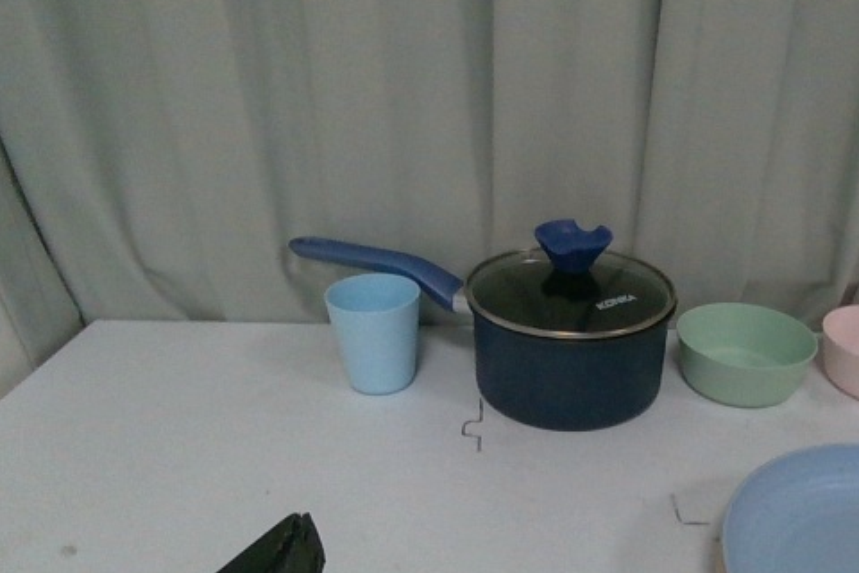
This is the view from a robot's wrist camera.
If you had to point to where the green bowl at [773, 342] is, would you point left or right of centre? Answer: right
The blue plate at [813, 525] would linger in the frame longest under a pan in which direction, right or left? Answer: right
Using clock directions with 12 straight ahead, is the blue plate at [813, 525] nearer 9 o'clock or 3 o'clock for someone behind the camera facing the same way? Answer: 3 o'clock
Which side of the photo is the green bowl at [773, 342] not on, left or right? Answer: left
